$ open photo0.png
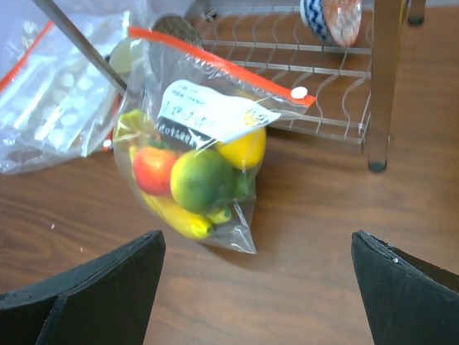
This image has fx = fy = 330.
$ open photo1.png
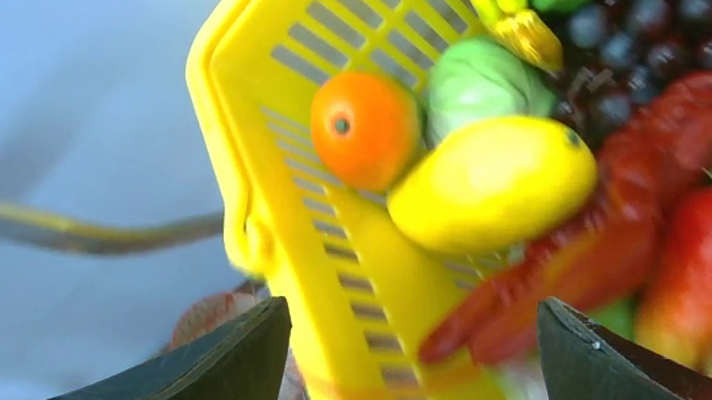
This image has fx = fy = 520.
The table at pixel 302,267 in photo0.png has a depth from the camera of 41 cm.
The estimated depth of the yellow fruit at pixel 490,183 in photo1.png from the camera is 23 cm.
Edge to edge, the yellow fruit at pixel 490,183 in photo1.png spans 6 cm.
